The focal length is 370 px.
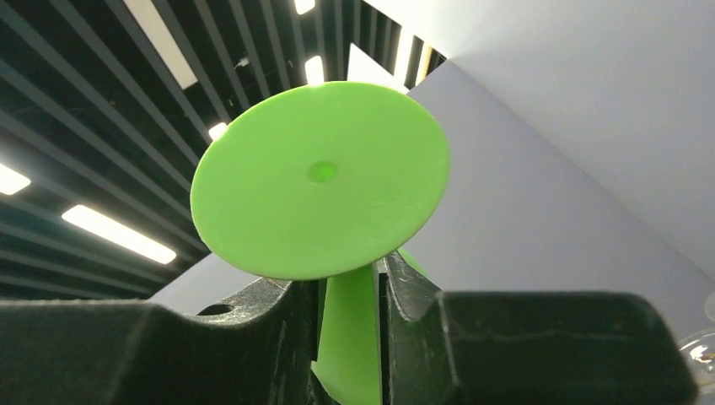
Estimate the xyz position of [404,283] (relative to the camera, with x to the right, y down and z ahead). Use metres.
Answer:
(0.010, 0.021, 0.091)

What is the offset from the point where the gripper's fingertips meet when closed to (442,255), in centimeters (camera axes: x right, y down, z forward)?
(16.5, 9.2, 59.6)

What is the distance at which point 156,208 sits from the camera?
8.323ft

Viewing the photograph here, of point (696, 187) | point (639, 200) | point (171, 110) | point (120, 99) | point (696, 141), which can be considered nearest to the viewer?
point (696, 141)

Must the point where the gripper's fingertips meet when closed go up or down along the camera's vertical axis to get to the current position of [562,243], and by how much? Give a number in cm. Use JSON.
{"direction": "down", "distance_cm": 6.8}

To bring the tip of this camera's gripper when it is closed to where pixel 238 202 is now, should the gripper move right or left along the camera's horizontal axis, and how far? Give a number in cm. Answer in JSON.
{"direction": "left", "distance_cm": 2.7}

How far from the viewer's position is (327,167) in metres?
0.096

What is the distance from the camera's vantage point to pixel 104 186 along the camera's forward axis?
2.070 metres

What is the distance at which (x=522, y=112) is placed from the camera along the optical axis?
2.665 ft

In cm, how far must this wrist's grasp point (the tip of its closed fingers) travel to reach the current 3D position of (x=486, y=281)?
64.0

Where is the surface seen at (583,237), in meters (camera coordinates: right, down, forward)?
(0.444, 0.075, 0.737)

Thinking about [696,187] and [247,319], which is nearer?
[247,319]

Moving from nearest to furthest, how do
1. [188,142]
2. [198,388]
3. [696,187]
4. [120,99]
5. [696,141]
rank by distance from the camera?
[198,388] < [696,141] < [696,187] < [120,99] < [188,142]

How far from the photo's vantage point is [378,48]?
2.833 metres

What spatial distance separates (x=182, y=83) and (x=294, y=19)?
2.427 ft

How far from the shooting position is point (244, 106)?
230.5 centimetres

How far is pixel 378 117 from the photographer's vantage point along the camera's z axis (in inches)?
4.08

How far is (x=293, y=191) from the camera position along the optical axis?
93 mm

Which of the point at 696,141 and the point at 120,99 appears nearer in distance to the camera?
the point at 696,141

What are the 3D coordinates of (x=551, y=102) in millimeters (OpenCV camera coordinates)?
(372, -195, 723)

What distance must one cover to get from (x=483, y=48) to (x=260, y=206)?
80.9 cm

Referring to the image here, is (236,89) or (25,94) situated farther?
(236,89)

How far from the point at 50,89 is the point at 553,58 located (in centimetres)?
191.5

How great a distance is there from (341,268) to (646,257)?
0.856 meters

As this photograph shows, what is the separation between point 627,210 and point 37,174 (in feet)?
7.828

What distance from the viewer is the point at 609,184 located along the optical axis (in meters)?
0.743
